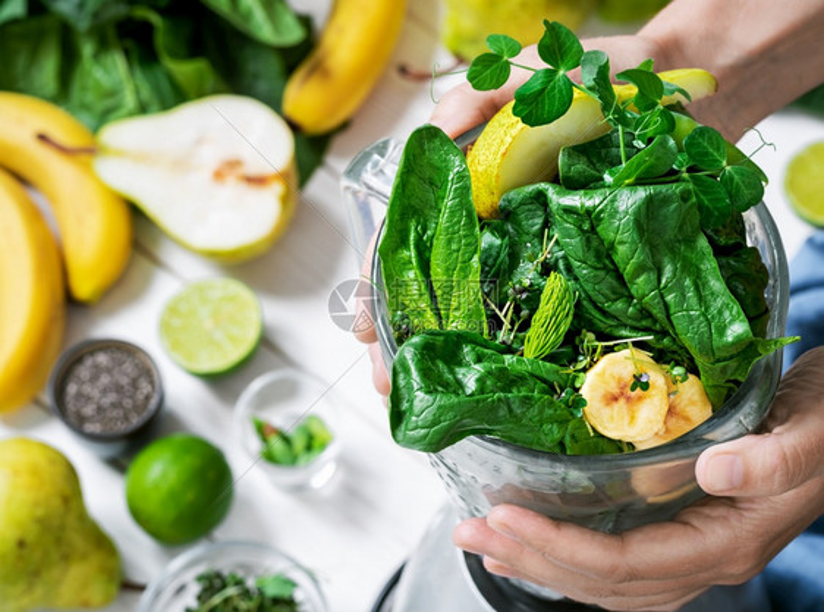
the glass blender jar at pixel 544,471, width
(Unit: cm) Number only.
15.1
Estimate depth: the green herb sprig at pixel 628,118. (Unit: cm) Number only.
44.3
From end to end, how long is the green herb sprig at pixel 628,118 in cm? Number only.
9.5
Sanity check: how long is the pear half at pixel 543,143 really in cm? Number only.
8.0
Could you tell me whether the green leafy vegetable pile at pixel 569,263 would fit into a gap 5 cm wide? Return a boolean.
false
